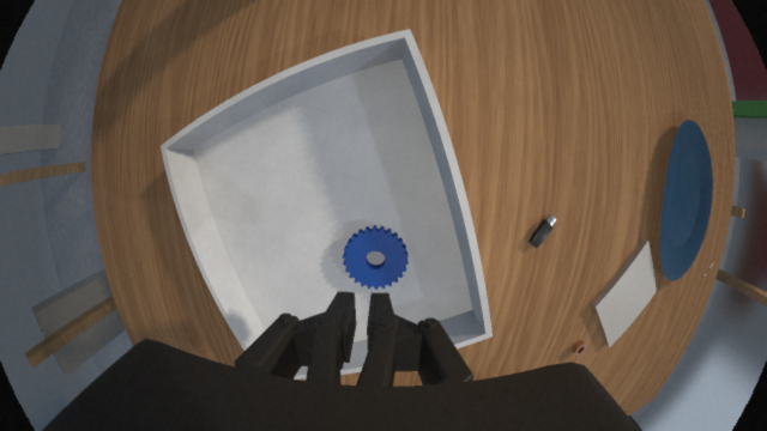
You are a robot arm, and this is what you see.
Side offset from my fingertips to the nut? right 22.2 cm
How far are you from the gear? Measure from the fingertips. roughly 5.9 cm
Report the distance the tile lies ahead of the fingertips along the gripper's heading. roughly 6.3 cm
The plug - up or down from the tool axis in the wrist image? up
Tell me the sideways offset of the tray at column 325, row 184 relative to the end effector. left 3.1 cm
